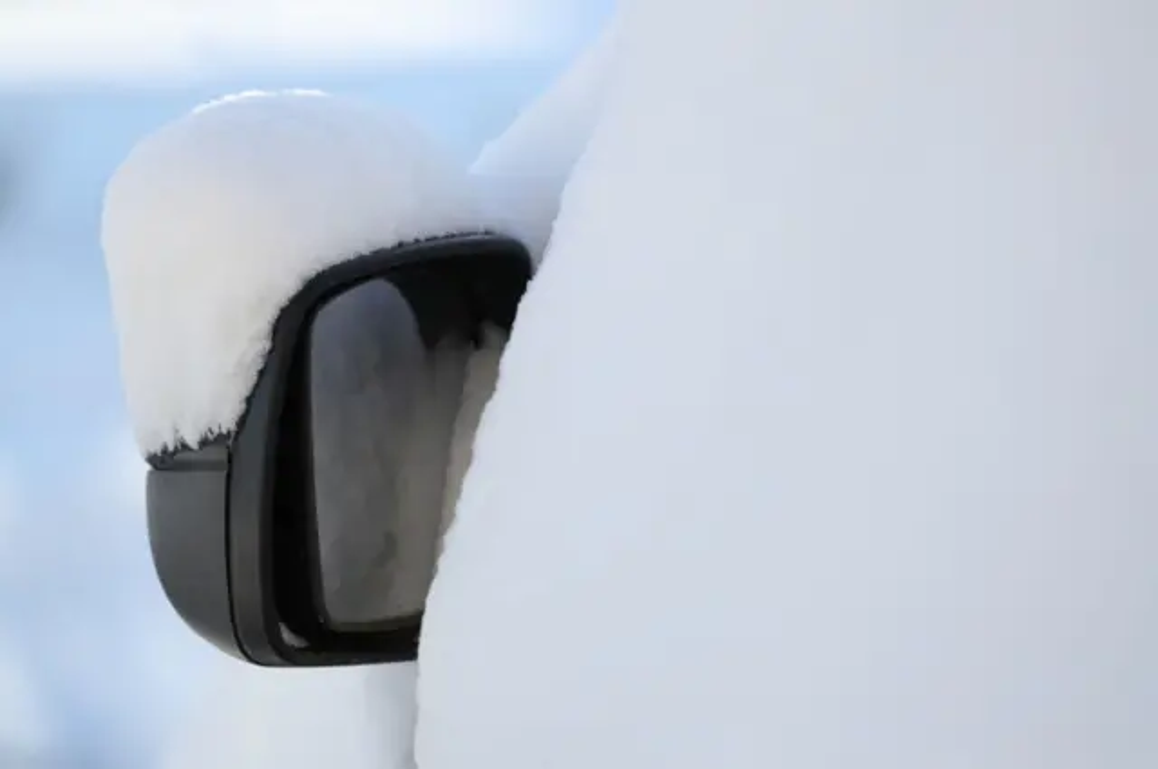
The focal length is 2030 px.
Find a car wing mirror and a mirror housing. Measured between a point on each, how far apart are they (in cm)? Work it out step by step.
Car wing mirror: pixel (335, 460), depth ≈ 97.3 cm
Mirror housing: pixel (270, 469), depth ≈ 90.8 cm
Difference in the image plane ≈ 2.1 cm
Depth difference = 97.3 - 90.8 = 6.5 cm
Distance = √(difference in the image plane² + depth difference²) = √(2.1² + 6.5²) = 6.8 cm
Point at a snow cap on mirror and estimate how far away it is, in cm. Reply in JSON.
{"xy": [250, 239], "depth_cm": 89.4}
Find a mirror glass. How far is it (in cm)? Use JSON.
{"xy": [380, 453], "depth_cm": 99.9}
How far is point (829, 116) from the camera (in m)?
0.80
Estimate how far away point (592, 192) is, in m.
0.88
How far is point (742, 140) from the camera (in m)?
0.82
